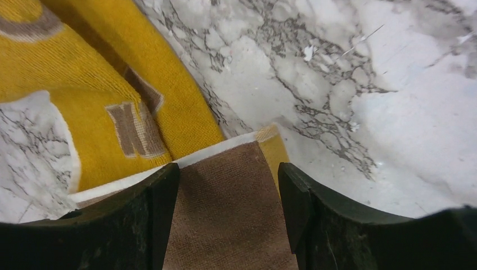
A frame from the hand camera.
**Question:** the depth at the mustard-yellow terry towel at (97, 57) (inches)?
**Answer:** 5.5 inches.

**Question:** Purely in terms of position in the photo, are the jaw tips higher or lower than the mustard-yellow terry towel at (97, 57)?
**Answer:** Lower.

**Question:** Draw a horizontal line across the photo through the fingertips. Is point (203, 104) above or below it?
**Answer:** Above.

